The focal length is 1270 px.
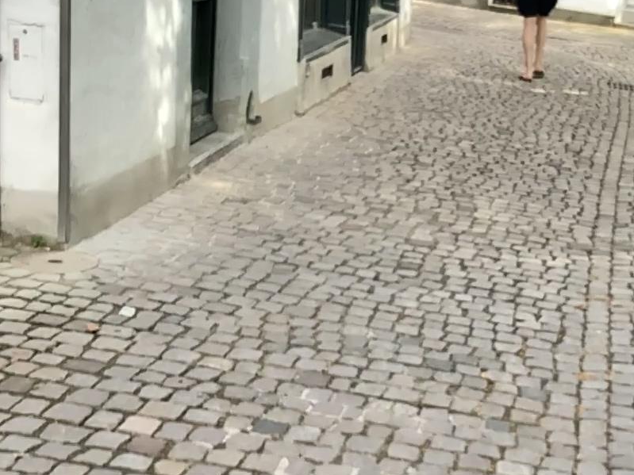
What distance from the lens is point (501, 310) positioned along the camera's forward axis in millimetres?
4739

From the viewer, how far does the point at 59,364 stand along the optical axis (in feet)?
12.6

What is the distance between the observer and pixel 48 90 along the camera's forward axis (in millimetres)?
4879

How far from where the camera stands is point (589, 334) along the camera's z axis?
4.56 metres

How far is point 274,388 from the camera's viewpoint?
3.79 m

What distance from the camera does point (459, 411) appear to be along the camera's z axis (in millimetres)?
3730

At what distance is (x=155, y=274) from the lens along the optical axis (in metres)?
4.74
